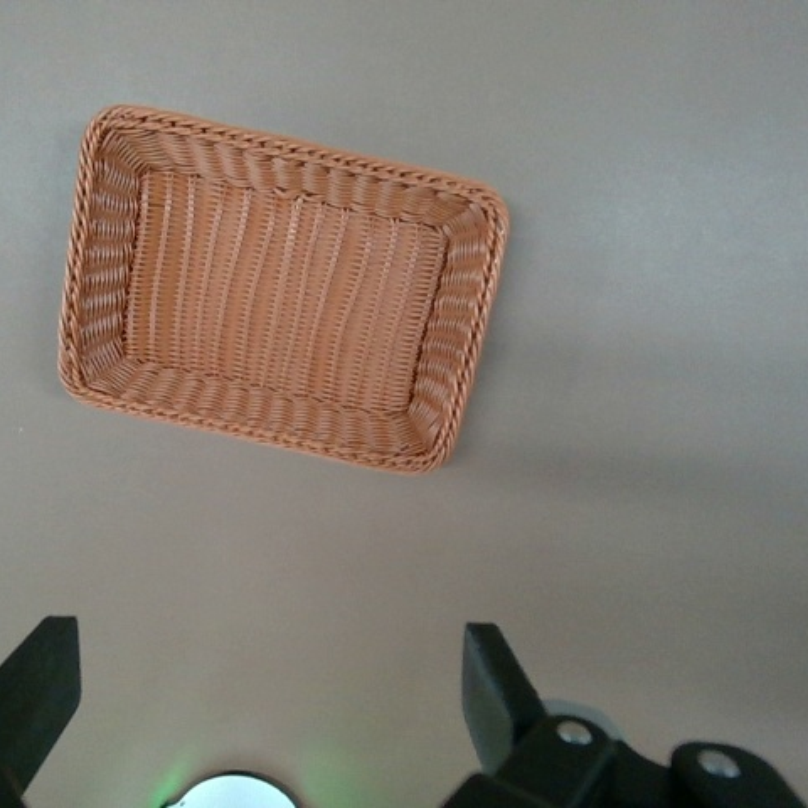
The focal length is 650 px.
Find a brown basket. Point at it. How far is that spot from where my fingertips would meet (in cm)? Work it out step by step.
Where the fingertips would meet: pixel (272, 658), depth ~ 16.4 cm
Brown basket: pixel (287, 293), depth ~ 58.8 cm
Ahead = object depth - fingertip depth = 58.8 - 16.4 = 42.4 cm
Right of the fingertips ~ -1.3 cm
Down from the fingertips ~ -16.8 cm
Straight-line distance = sqrt(ahead**2 + right**2 + down**2) = sqrt(42.4**2 + (-1.3)**2 + (-16.8)**2) = 45.6 cm
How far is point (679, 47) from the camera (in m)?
0.534
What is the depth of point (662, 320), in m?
0.587
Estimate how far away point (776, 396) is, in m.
0.599
